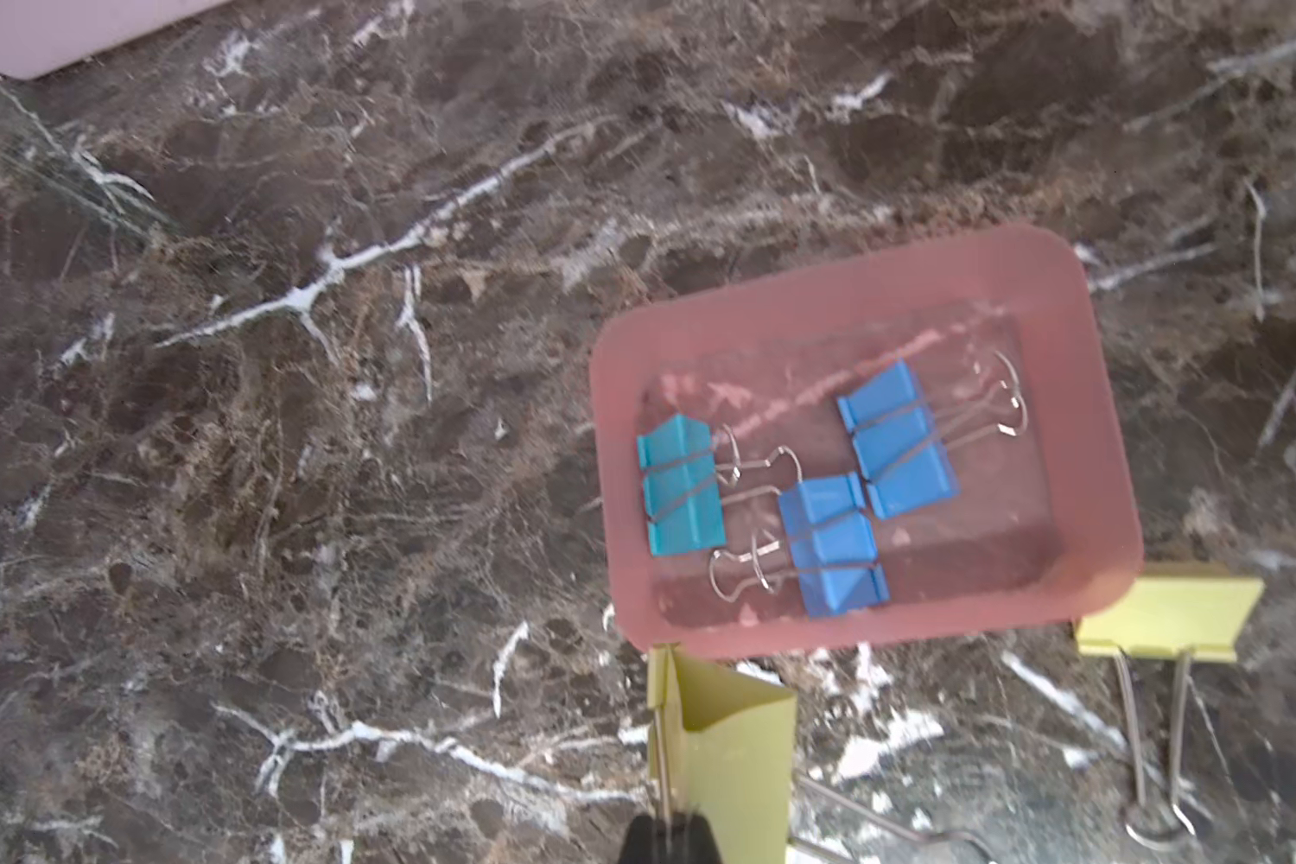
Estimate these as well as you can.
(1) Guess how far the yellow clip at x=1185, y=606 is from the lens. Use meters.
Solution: around 0.204 m
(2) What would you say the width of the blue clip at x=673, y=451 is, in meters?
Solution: around 0.032 m
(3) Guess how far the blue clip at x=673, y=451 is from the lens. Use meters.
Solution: around 0.244 m
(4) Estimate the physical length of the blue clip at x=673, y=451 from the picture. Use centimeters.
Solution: around 5.4 cm
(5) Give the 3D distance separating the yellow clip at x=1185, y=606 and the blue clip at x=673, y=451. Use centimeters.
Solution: around 19.3 cm
